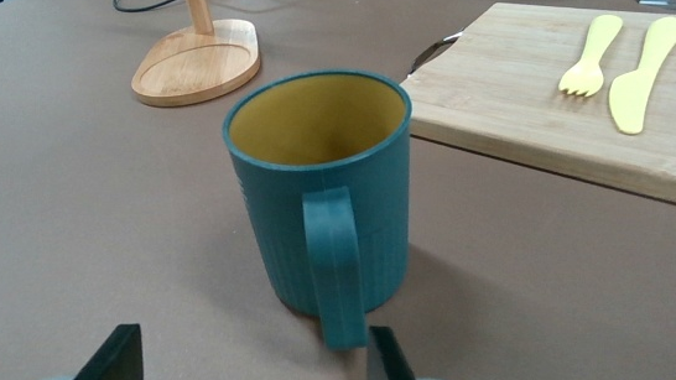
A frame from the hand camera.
<question>What's the biggest dimension of the cup located at column 317, row 142 in centimeters? Round it. Leave out the unit.</question>
<answer>12</answer>
<question>From the camera, how far is the handle located at column 331, row 230 in centimeters? Round it. Leave out the unit.</question>
<answer>17</answer>
<question>What's the minimum gripper opening that fits around the cup located at column 317, row 142 in centimeters? Round it. Leave out the unit.</question>
<answer>7</answer>
<question>distance camera the cup located at column 317, row 142
Give it in centimeters. Round it. Leave out the unit.</question>
<answer>26</answer>
<question>Tell me how wide the handle located at column 331, row 230 is. Give it in centimeters. Round it. Leave out the unit.</question>
<answer>2</answer>
